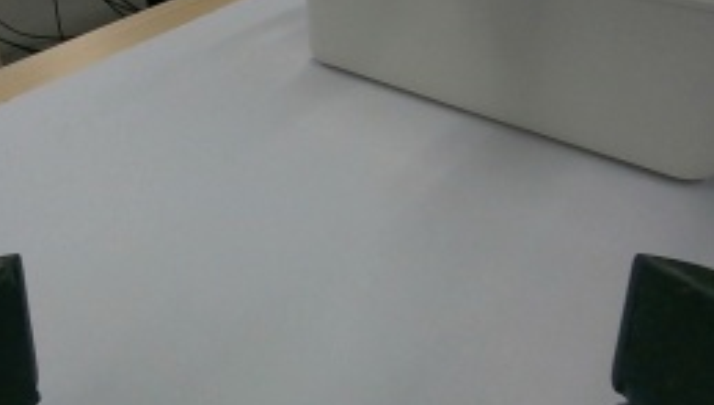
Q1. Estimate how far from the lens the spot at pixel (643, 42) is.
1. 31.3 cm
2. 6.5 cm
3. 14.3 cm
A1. 1

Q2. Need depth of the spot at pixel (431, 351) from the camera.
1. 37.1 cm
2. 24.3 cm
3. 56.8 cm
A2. 2

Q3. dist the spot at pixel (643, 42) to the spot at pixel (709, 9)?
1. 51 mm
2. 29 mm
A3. 2

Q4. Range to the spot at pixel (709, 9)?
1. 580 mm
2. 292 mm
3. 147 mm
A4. 2

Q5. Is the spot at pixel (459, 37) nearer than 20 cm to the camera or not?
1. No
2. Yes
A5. 1

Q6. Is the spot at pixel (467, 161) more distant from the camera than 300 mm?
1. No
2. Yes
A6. 2

